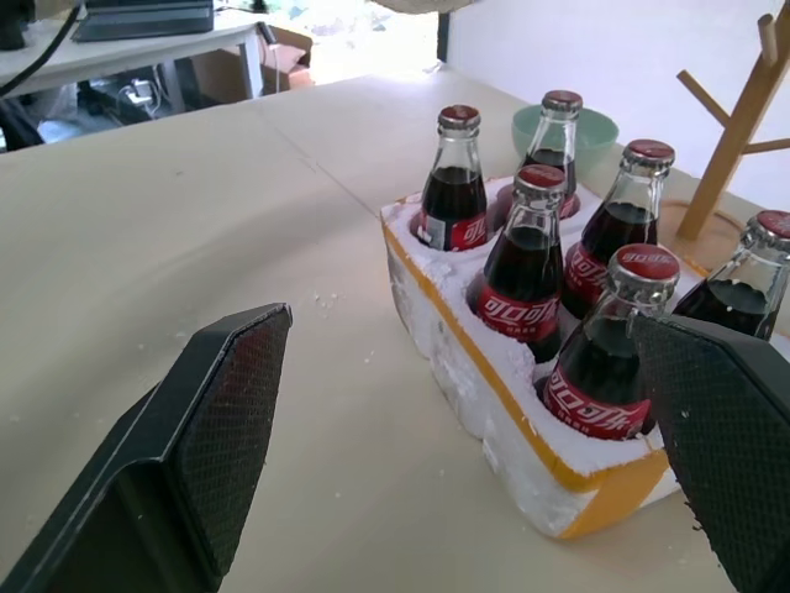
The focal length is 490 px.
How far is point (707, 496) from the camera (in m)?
0.07
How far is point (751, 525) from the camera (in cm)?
6.6
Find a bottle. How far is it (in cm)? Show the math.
Position in the image: (594, 392)
Opposite edges: (582, 432), (670, 252)
Size in pixels = sqrt((670 - 582)^2 + (432 - 252)^2) = 200 px
Physical size: about 9.8 cm
Distance = focal length * physical size / size in pixels = 490 * 9.8 / 200 = 24.0 cm
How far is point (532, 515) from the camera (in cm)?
28.5
